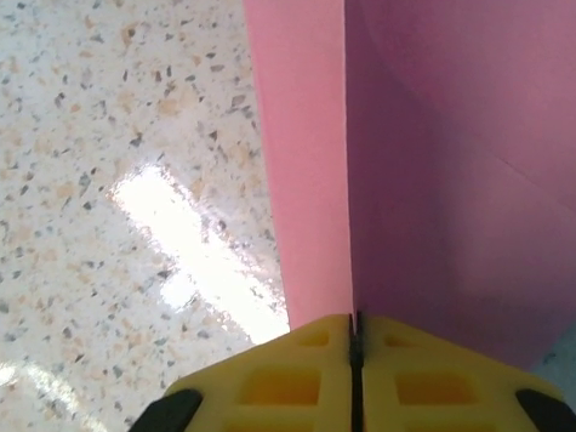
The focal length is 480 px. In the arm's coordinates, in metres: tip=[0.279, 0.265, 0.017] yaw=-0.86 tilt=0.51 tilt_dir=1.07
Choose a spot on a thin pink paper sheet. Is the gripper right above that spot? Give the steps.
Thin pink paper sheet: at (491, 50)
Going straight down, the gripper lands at: (364, 326)
Error right in the picture ≈ 0.027 m
Error up in the picture ≈ 0.057 m
Picture right, in the arm's axes = (cos(yaw), sin(yaw)) = (cos(-0.86), sin(-0.86)) = (0.652, -0.758)
Picture up, in the arm's axes = (-sin(yaw), cos(yaw)) = (0.758, 0.652)
Move = error right × picture right + error up × picture up = 0.027 × (0.652, -0.758) + 0.057 × (0.758, 0.652) = (0.061, 0.017) m
Target = tip + move = (0.279, 0.265) + (0.061, 0.017) = (0.340, 0.282) m
Length of the move = √(0.061² + 0.017²) = 0.063 m
Lined up (within 0.02 m)? 0.063 ≥ 0.02, so no
